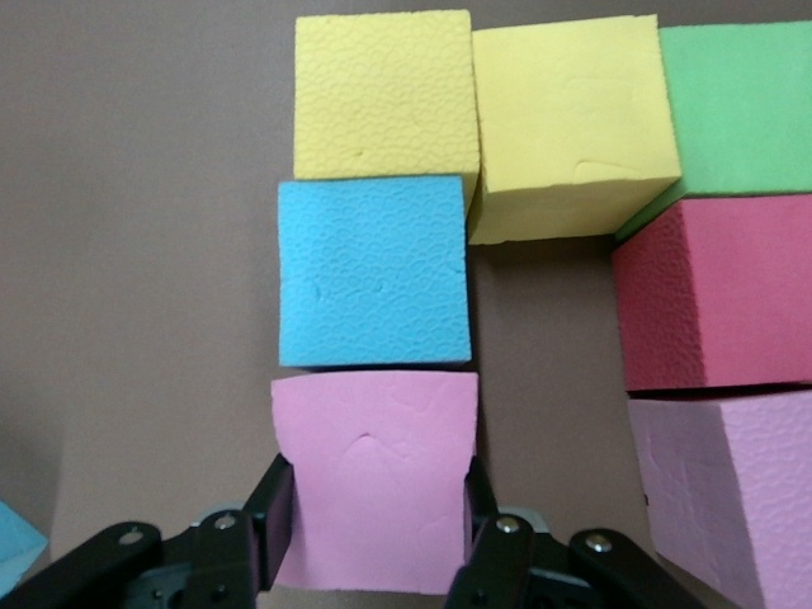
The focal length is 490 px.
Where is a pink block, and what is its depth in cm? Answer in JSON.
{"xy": [374, 477], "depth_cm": 14.5}
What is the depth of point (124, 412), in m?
0.207
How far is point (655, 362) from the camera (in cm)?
17.8
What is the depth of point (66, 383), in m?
0.210
